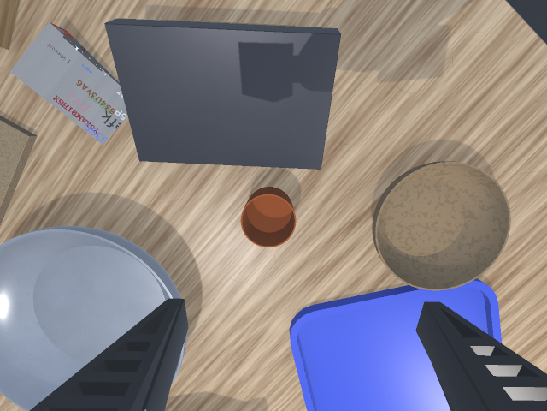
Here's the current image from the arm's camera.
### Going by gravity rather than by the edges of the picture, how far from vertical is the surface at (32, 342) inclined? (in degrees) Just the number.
52

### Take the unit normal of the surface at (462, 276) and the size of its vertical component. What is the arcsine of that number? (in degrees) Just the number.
7

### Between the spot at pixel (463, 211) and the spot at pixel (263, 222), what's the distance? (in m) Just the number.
0.196

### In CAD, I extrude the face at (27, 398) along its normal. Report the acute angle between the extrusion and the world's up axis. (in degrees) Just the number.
84

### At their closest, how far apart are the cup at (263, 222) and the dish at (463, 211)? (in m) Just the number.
0.070

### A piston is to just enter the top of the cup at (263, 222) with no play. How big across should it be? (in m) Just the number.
0.046

